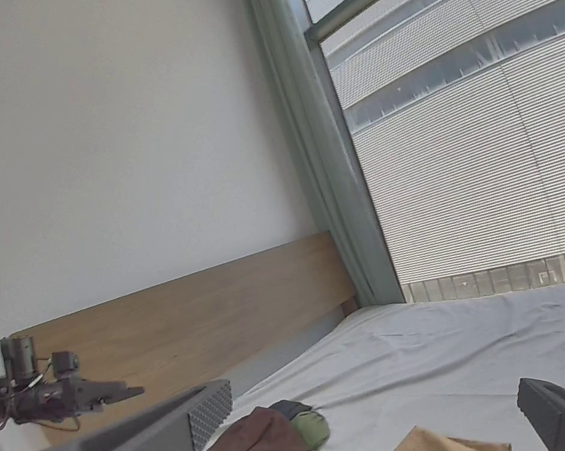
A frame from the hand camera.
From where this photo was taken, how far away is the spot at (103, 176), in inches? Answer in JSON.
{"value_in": 45.6}
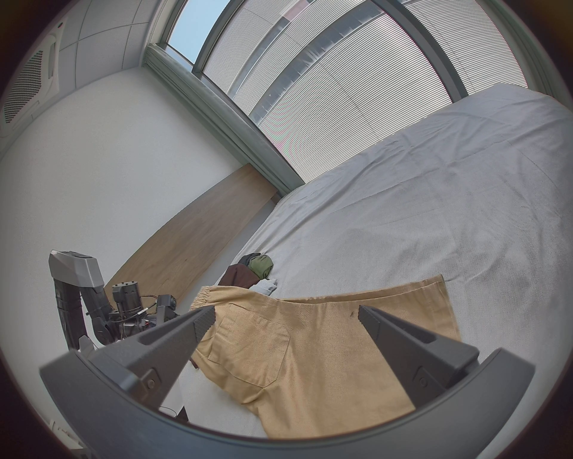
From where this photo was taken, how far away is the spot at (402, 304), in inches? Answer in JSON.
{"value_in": 6.3}
